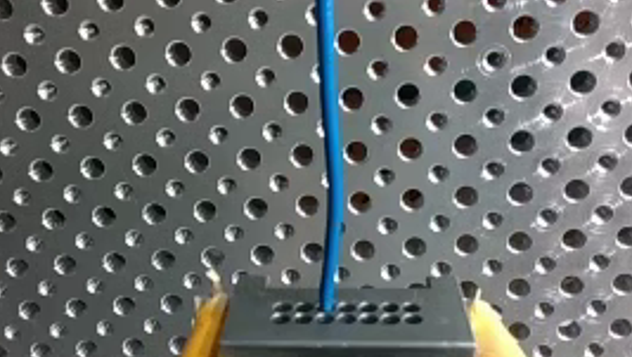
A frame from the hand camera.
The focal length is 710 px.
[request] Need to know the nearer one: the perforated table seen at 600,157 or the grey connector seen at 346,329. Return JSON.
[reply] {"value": "grey connector"}
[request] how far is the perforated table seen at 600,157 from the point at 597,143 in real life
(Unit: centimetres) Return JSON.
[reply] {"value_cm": 1.0}
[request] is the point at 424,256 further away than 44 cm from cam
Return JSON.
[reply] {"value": false}
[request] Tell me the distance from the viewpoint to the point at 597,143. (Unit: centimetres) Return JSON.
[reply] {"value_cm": 25.6}
